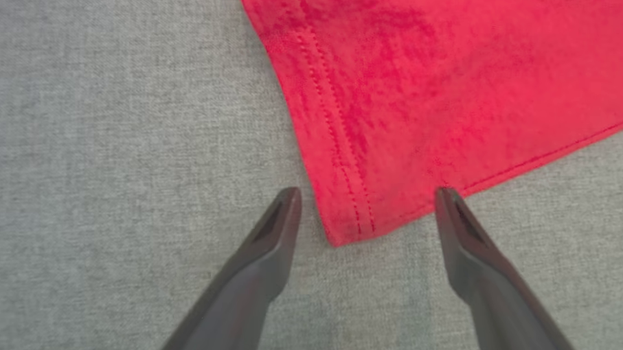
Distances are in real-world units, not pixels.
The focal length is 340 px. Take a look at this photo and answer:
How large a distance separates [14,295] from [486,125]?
7.03 inches

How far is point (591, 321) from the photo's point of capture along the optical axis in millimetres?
120

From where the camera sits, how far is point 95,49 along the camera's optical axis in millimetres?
134

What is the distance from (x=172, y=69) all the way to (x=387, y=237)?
0.335 feet

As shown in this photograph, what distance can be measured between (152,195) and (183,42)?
59 mm

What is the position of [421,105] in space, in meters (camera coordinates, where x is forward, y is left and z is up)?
(0.118, -0.040, 0.026)

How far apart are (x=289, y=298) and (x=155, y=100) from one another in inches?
3.43

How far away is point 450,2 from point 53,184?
15.8 cm

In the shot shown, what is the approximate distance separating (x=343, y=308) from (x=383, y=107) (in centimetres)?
7.4

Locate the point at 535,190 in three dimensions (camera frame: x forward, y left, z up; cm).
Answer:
(12.4, -9.0, -0.6)

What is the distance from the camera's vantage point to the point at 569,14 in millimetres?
130

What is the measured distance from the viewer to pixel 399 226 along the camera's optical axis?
122 mm

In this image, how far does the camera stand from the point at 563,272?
120 mm

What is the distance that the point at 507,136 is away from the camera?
0.124 meters

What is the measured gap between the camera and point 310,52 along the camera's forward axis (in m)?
0.120

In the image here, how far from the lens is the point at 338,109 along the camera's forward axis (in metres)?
0.119

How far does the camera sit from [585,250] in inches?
4.77

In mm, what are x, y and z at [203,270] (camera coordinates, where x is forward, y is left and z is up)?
(121, 37, -33)
